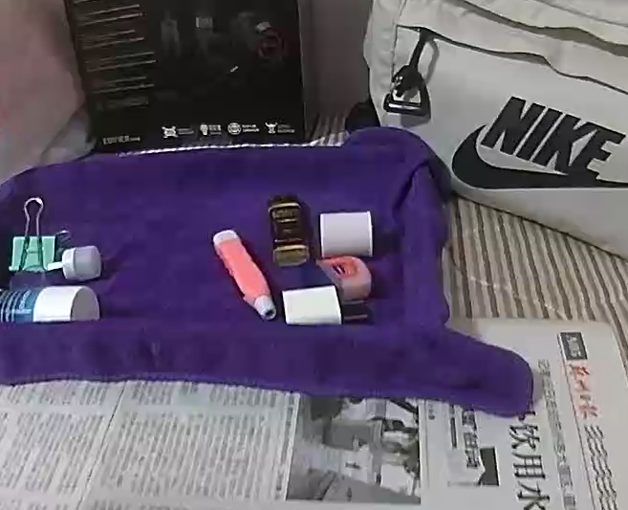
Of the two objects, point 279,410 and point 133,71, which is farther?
point 133,71

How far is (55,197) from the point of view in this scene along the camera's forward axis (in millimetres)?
467

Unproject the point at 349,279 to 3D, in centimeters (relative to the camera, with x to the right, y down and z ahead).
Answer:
(2.0, 1.4, 33.4)

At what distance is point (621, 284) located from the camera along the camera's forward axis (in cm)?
36.3

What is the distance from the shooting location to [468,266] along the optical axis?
1.245 ft

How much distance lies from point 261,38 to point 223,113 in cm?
8.2

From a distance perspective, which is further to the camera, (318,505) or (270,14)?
(270,14)

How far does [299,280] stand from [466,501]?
17.5 cm

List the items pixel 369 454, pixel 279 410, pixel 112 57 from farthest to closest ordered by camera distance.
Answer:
1. pixel 112 57
2. pixel 279 410
3. pixel 369 454

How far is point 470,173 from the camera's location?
1.374ft

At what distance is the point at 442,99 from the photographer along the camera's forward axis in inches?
16.21

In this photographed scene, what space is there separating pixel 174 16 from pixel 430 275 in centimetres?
33.5

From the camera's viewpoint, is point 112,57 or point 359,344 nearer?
point 359,344

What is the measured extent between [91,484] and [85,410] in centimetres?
5.1

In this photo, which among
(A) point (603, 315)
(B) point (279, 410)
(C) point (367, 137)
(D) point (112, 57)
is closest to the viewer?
(B) point (279, 410)

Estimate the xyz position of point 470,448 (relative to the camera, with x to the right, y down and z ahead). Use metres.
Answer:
(0.074, 0.089, 0.259)

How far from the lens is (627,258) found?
1.248ft

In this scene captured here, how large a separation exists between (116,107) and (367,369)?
1.292 ft

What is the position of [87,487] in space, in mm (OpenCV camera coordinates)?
(-111, 106, 253)

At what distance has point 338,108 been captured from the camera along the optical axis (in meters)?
0.613

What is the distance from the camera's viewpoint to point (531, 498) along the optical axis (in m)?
0.233

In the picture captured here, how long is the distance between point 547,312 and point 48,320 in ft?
0.962

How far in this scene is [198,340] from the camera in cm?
28.8
